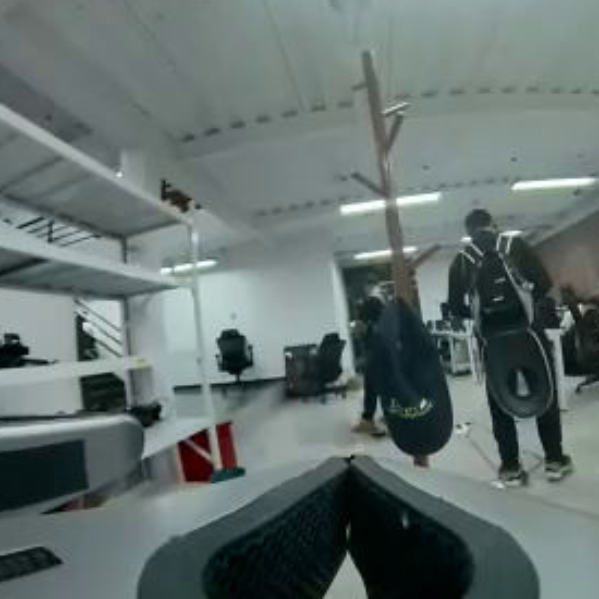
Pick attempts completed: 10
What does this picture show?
A gripper's view of a workspace with metal shelves, a wooden coat stand, office chairs, and people standing in the background.
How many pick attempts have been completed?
10 pick attempts have been completed.
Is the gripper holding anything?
No, the gripper isn't holding anything.
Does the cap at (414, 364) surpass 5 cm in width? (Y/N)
Y
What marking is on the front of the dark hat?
Light yellowish lettering
